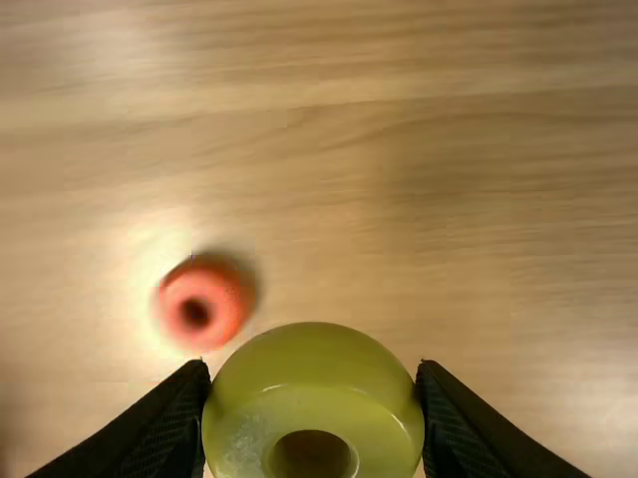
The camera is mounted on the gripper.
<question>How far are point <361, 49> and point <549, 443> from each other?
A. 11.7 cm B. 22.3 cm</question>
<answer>B. 22.3 cm</answer>
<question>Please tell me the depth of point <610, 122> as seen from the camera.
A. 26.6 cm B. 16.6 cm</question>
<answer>B. 16.6 cm</answer>
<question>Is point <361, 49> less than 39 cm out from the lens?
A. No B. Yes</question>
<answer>B. Yes</answer>
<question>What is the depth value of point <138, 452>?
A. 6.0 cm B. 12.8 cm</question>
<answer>A. 6.0 cm</answer>
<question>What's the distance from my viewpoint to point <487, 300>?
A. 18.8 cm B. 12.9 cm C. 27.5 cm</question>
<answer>A. 18.8 cm</answer>
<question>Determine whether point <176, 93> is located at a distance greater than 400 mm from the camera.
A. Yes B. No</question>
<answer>B. No</answer>
